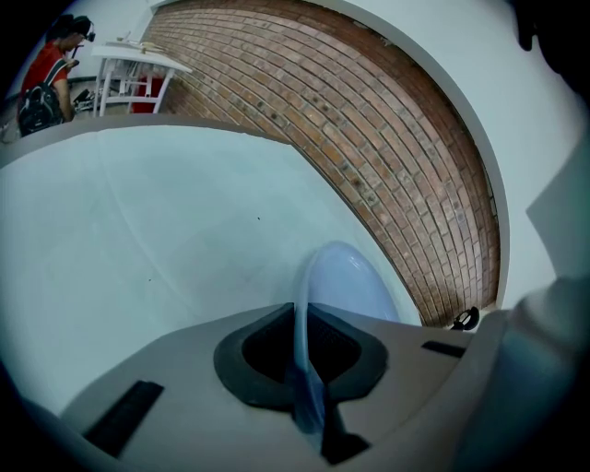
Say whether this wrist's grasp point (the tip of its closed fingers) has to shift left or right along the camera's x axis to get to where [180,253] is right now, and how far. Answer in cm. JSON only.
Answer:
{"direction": "left", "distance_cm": 8.8}

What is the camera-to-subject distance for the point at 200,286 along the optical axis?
0.267 ft

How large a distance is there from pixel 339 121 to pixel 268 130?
13.04 inches

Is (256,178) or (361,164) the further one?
(361,164)

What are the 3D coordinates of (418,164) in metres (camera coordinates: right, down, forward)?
(0.518, -0.299, 0.436)

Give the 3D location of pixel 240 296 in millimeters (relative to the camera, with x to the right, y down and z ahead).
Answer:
(-49, 54, 112)

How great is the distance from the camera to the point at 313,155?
0.570m

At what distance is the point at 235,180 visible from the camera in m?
0.160

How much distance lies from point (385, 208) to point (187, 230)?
27.43 inches

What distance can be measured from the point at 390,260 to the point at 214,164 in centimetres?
83.3

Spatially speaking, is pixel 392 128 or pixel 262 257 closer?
pixel 262 257

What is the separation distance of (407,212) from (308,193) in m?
0.540

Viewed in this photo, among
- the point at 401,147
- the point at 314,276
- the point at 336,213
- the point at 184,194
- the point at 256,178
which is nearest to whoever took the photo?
the point at 184,194

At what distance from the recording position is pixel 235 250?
12.5cm

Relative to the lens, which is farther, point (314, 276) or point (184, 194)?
point (314, 276)

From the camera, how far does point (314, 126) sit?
51.1 centimetres

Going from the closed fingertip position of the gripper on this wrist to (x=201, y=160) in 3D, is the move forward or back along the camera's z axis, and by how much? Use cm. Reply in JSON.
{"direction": "forward", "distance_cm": 2.5}

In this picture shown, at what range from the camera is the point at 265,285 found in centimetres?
12.7

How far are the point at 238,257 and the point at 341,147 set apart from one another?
2.009ft

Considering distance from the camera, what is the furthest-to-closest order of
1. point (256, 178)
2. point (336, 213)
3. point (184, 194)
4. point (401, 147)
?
point (401, 147), point (336, 213), point (256, 178), point (184, 194)

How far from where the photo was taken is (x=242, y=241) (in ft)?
0.432

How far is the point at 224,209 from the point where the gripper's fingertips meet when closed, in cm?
11.2

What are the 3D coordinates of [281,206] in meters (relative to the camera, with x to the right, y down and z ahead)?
(-0.020, -0.041, 0.200)

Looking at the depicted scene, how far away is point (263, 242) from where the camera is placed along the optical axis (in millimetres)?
146

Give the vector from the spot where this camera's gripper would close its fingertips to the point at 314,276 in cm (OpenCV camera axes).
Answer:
(1.4, -0.7, 4.2)

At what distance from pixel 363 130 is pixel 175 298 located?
70.7 cm

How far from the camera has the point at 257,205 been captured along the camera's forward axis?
0.542 ft
